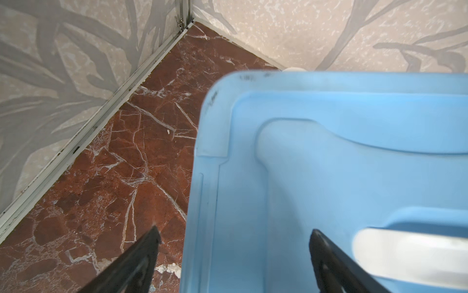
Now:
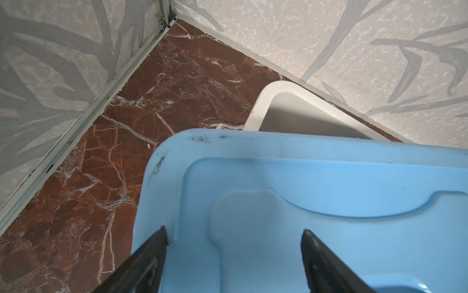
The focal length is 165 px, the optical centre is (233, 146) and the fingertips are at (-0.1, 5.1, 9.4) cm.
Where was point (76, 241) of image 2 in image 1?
[102, 212]
